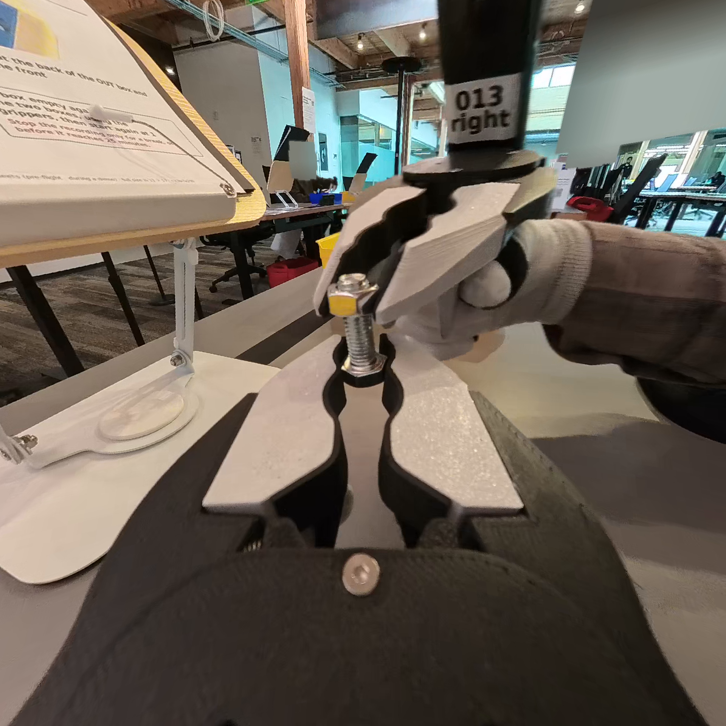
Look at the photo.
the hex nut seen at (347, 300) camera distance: 92 millimetres
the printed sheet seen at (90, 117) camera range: 208 millimetres
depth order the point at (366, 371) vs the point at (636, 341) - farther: the point at (636, 341)
